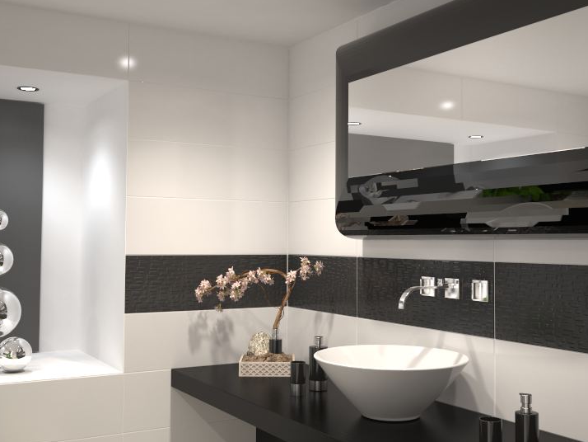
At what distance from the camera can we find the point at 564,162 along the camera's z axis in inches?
82.1

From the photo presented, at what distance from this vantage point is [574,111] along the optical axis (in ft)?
6.73

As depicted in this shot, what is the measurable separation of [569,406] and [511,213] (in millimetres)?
654

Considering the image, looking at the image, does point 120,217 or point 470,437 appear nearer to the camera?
point 470,437

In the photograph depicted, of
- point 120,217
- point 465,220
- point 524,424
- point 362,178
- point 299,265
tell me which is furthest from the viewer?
point 299,265

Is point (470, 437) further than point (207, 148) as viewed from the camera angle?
No

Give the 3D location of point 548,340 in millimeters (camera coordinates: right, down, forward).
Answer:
(847, 397, 2440)

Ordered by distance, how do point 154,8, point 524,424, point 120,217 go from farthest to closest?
point 120,217, point 154,8, point 524,424

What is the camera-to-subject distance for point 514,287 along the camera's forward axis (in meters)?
2.57

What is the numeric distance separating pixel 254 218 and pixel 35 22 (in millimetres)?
1421

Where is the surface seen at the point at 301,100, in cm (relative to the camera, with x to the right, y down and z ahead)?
(4, -64, 386)

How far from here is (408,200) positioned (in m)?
2.70

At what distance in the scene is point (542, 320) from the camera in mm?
2462

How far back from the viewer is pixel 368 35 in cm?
307

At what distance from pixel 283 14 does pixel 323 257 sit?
119cm

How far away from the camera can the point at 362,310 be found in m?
3.35

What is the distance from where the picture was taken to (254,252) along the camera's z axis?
384cm

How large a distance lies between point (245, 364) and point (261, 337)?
0.18 m

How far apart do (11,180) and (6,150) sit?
165 mm

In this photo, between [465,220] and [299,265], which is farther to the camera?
[299,265]

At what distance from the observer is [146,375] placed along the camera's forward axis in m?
3.53

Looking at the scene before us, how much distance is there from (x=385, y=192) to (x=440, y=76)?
1.66ft

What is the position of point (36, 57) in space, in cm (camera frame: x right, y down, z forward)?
(-117, -74, 330)
